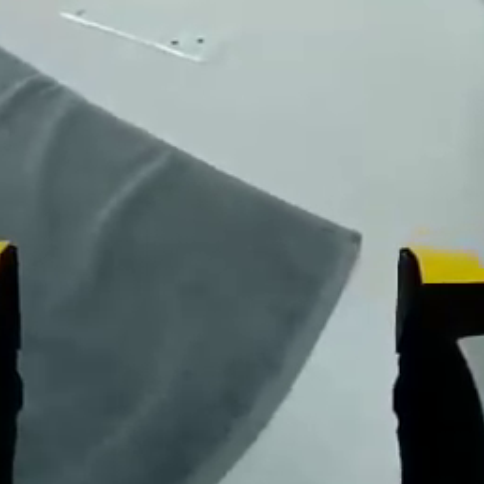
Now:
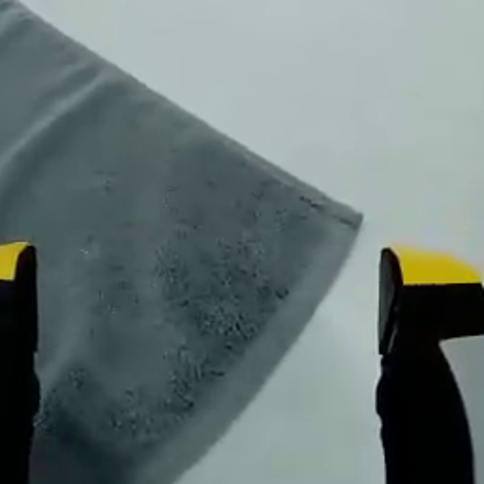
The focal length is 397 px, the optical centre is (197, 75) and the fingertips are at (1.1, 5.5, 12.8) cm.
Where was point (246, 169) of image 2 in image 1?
[272, 210]
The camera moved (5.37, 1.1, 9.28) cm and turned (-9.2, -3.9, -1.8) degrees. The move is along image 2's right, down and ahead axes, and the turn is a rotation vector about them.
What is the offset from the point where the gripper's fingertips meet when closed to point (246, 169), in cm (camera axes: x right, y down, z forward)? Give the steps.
In image 1: (272, 210)
Lens distortion: too large to triangulate
Depth ≈ 20.3 cm
Right of the camera ≈ 2.6 cm
Down from the camera ≈ 5.0 cm
From the fingertips = (right, down, depth) − fingertips = (2.6, 5.0, 20.3) − (1.1, 5.5, 12.8) = (1.5, -0.5, 7.5) cm
Would closing now pinch that exact spot? no
